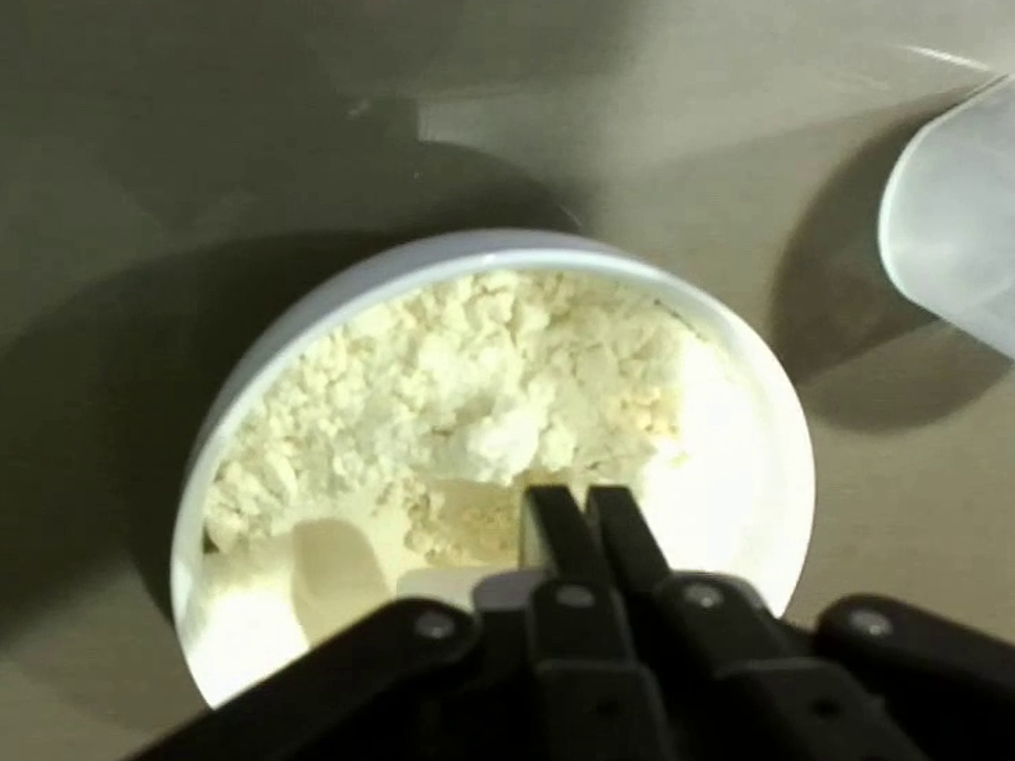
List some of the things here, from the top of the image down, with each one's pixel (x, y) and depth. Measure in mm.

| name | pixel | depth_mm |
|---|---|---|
| pale yellow powder | [438, 405] | 236 |
| white bowl | [222, 659] | 250 |

